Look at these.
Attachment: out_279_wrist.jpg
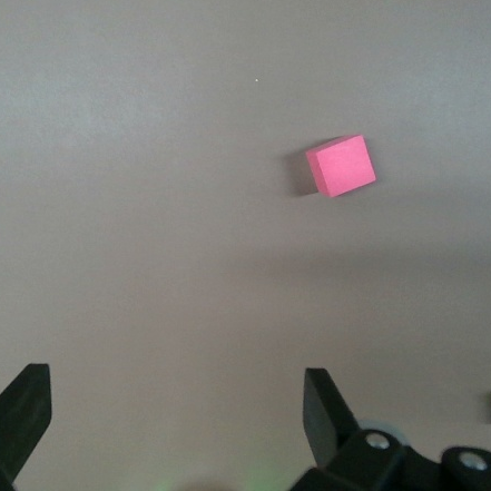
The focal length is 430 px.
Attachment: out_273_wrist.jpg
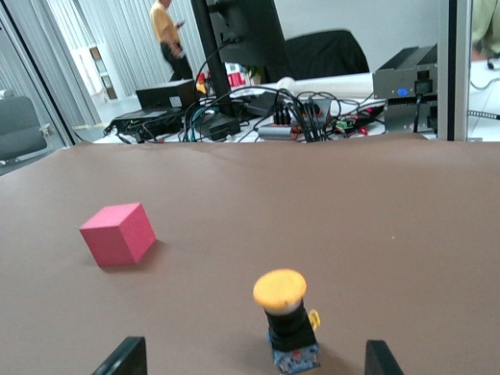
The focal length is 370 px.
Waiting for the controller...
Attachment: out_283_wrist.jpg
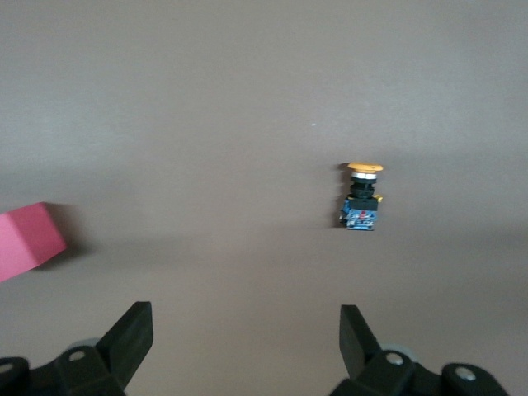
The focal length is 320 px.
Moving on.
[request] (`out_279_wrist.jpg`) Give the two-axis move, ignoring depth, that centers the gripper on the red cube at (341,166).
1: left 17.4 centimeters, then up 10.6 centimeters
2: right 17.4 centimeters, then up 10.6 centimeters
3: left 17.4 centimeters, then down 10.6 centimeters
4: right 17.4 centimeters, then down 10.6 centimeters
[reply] 2
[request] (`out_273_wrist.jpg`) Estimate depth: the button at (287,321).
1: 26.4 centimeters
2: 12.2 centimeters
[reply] 1
